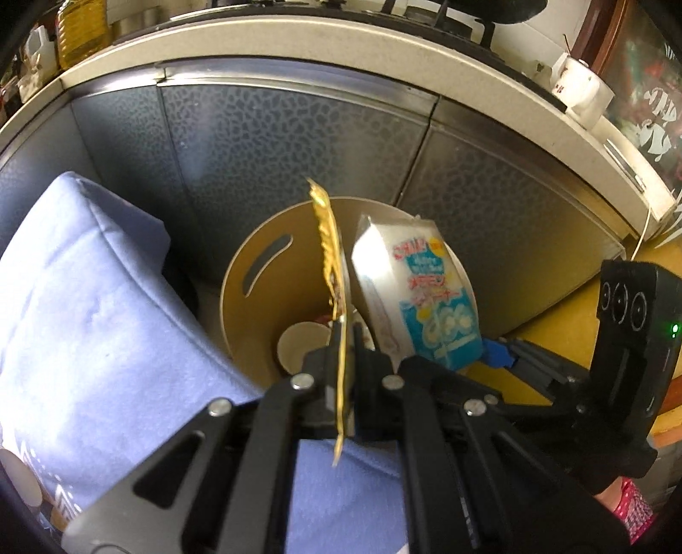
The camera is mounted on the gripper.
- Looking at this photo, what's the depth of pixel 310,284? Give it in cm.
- 32.4 cm.
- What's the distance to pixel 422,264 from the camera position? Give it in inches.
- 5.8 in.
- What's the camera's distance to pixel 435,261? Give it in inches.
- 6.0 in.
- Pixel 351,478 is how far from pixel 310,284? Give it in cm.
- 24.2 cm.
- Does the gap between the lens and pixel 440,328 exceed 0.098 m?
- Yes.
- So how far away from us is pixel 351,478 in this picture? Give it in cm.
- 10.3 cm.
